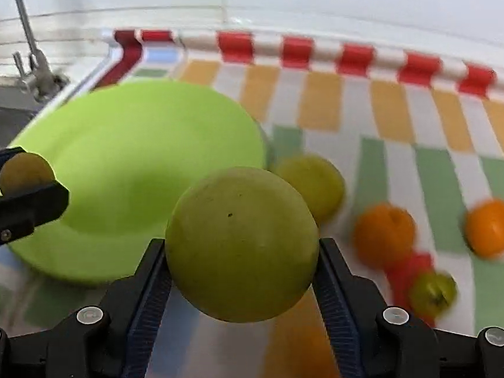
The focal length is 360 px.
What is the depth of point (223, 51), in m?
0.409
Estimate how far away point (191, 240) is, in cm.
9.8
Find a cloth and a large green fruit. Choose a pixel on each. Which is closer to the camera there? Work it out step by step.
Cloth: at (499, 121), depth ~ 32.1 cm
Large green fruit: at (242, 244), depth ~ 9.3 cm
Comparison: 9.3 < 32.1
Closer: large green fruit
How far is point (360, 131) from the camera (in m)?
0.313
